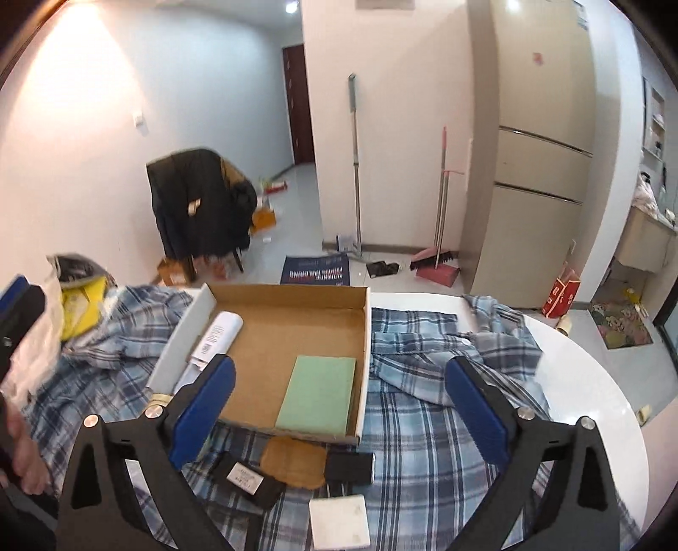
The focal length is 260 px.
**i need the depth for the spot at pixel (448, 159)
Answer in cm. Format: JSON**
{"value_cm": 128}

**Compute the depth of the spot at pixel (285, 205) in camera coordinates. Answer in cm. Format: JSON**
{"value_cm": 265}

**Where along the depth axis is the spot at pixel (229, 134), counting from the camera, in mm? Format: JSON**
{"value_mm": 2341}

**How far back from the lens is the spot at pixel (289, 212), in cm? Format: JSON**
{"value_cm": 249}

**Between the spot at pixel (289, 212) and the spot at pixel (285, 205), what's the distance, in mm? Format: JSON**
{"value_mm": 221}

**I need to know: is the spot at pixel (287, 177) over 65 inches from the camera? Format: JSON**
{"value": true}

